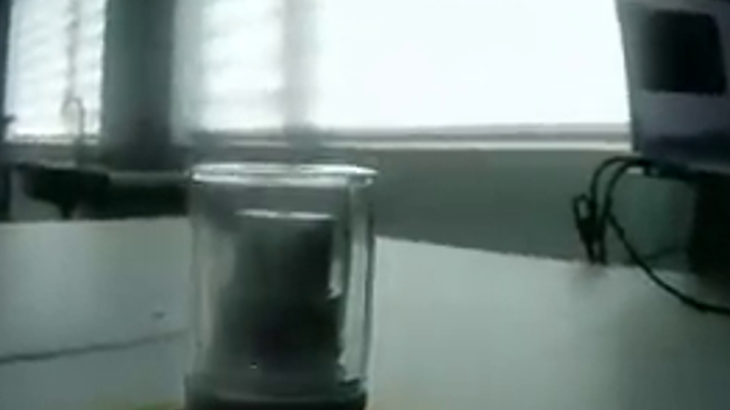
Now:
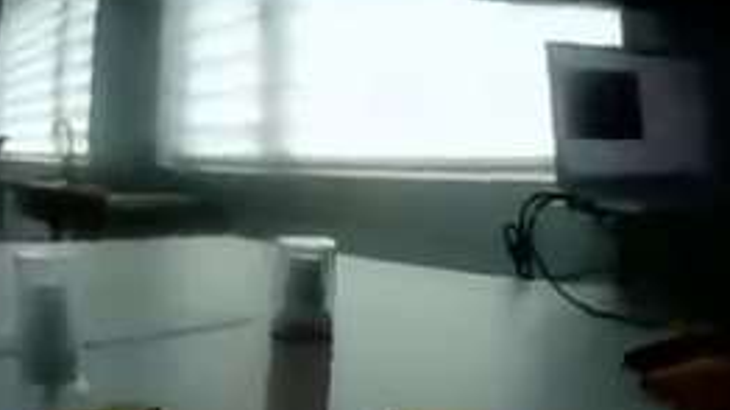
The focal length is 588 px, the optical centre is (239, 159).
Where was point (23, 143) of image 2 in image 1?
[39, 125]
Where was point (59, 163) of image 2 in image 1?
[73, 143]
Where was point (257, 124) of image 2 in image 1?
[279, 92]
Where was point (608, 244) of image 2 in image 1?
[689, 218]
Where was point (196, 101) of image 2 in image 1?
[213, 72]
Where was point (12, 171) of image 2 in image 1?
[27, 154]
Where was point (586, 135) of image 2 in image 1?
[663, 87]
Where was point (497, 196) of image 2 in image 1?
[559, 166]
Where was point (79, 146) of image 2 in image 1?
[91, 125]
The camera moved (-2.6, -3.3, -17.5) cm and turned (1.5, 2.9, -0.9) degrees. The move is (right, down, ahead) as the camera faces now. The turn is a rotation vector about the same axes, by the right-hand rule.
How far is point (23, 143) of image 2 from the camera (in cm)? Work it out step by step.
Same point in image 1: (39, 125)
Lens distortion: too large to triangulate
Depth by eye ≈ 347.5 cm
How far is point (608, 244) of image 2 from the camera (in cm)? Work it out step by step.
Same point in image 1: (689, 218)
Lens distortion: too large to triangulate
Depth by eye ≈ 97.7 cm
